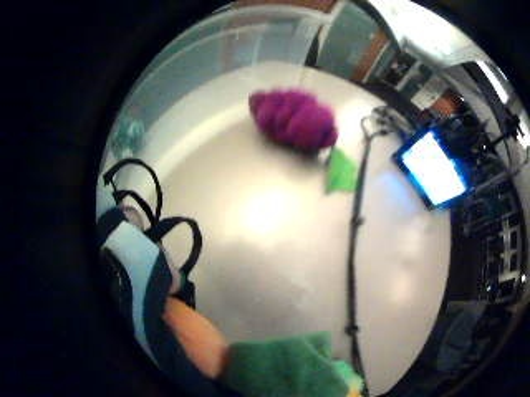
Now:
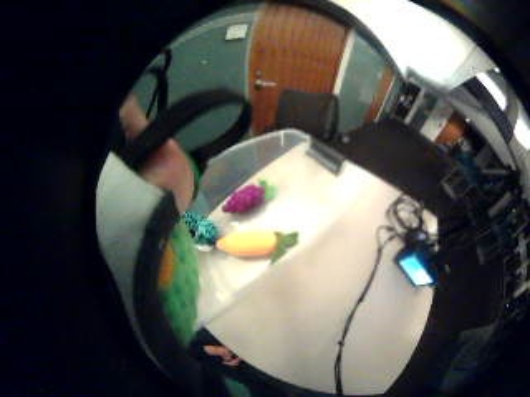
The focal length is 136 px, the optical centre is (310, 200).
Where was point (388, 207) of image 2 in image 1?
[376, 107]
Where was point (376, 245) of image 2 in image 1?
[363, 132]
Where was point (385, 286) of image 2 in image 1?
[388, 194]
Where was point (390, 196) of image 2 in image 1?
[375, 104]
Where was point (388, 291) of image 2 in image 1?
[395, 206]
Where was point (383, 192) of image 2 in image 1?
[367, 99]
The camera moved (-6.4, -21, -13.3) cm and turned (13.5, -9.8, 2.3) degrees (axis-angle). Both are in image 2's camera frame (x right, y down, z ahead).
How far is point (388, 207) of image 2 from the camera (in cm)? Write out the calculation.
In image 1: (376, 107)
Lens distortion: too large to triangulate
Depth ≈ 43.6 cm
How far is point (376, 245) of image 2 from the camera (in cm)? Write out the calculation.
In image 1: (363, 132)
Lens distortion: too large to triangulate
Depth ≈ 35.5 cm
